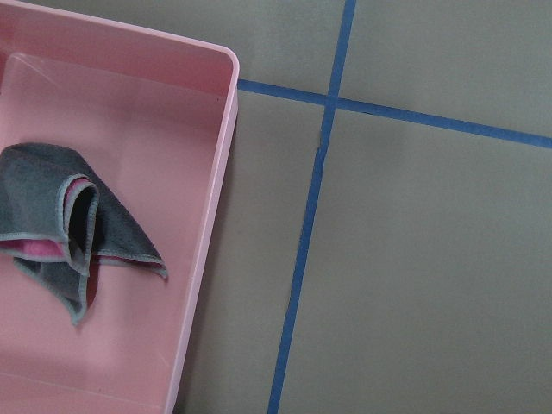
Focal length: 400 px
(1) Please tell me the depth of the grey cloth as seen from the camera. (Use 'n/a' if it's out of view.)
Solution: around 31.1 centimeters
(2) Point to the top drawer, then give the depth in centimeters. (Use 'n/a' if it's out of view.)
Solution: n/a
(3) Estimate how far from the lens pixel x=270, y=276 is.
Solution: around 38.5 centimeters
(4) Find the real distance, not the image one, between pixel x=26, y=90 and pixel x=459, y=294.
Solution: around 45.9 centimeters
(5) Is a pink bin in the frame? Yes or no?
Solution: yes
